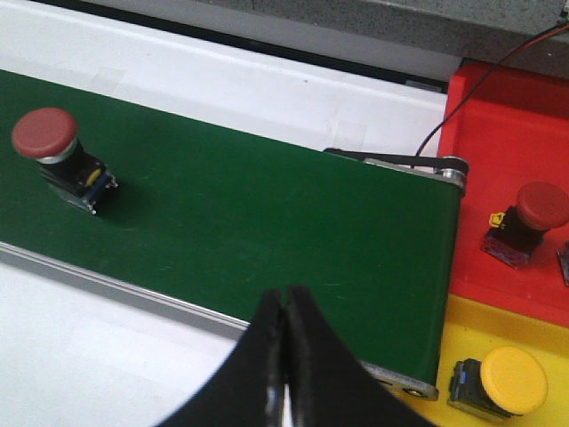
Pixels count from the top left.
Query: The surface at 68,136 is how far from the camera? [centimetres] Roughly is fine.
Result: 27 centimetres
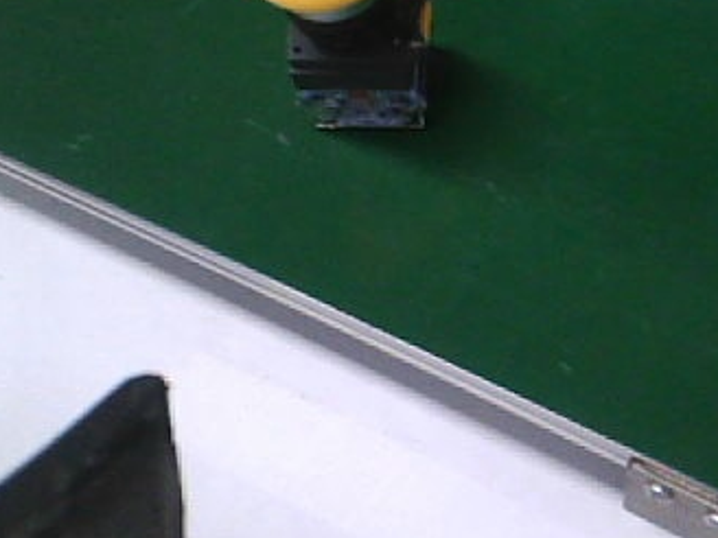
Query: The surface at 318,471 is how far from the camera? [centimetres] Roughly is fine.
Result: 35 centimetres
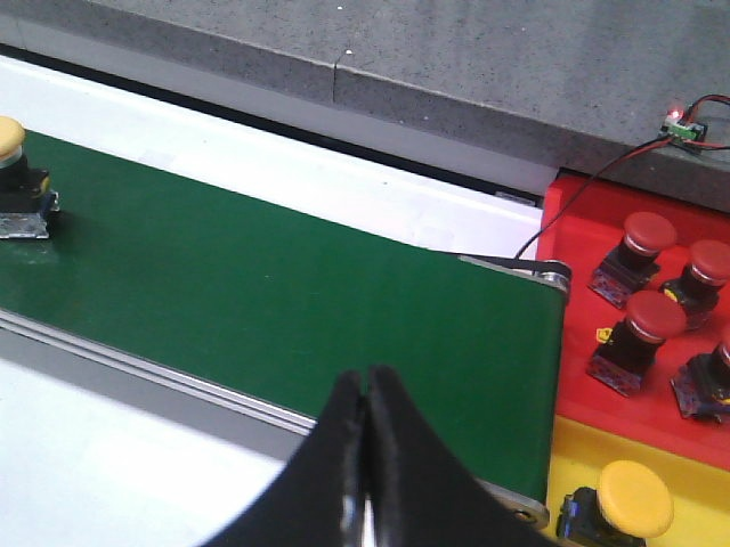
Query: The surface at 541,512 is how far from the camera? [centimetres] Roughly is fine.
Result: 28 centimetres
